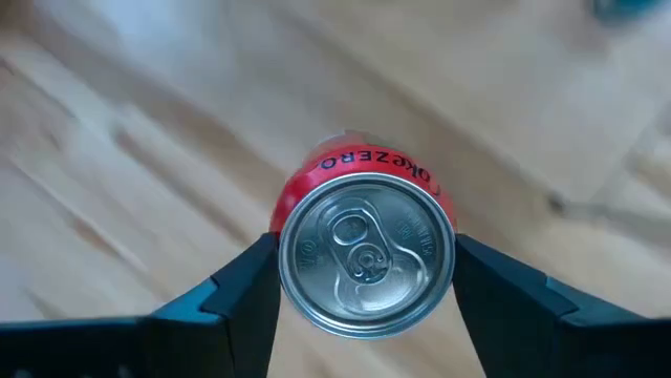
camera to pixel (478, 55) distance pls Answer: Roughly 26.9 centimeters from the viewpoint.
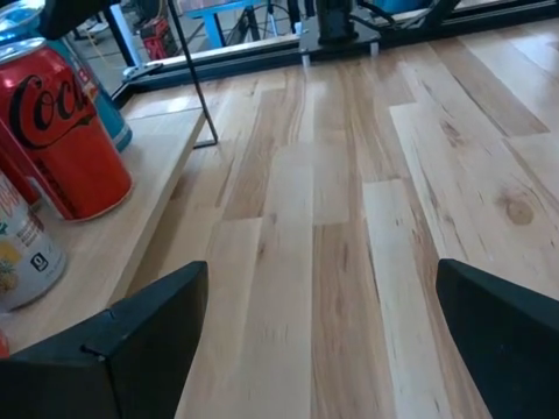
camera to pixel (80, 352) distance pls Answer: Roughly 5.9 centimeters from the viewpoint.
